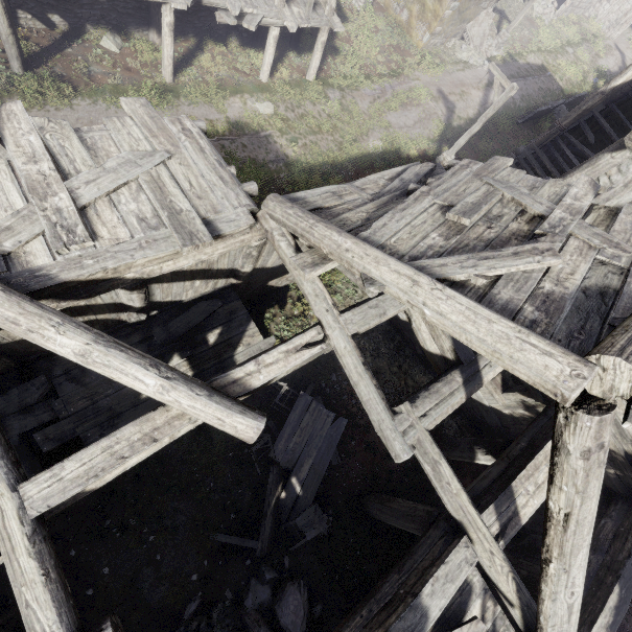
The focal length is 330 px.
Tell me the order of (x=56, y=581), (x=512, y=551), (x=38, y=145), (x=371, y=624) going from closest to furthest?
(x=56, y=581) < (x=371, y=624) < (x=38, y=145) < (x=512, y=551)

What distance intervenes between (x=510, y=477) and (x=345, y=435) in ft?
14.6

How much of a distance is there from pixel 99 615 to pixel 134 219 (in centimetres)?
759

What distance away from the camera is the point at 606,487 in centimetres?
800

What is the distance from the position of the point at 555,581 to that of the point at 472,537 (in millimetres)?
1501

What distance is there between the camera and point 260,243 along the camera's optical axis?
22.0 ft

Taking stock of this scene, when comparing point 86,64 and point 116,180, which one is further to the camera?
point 86,64

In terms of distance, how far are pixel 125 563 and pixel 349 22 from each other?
26.5m

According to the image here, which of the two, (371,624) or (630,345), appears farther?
(371,624)

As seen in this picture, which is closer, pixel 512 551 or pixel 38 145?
pixel 38 145

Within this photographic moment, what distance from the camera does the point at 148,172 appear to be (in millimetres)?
5494

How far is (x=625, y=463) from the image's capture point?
727 cm

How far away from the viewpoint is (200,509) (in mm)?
7725

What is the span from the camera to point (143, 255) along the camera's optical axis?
4.93 meters

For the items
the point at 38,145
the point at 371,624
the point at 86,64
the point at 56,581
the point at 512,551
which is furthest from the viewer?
the point at 86,64

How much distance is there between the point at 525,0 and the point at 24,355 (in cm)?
4164

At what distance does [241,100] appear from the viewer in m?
14.1

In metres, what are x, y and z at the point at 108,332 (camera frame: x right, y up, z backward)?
(-4.43, -0.36, -7.05)

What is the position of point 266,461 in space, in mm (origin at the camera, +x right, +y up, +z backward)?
(-1284, -3775, -8639)

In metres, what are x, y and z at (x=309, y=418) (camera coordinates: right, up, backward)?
(-0.17, -2.69, -8.75)

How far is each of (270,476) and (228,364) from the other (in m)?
2.87

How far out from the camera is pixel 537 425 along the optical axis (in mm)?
7182

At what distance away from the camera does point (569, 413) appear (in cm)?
310
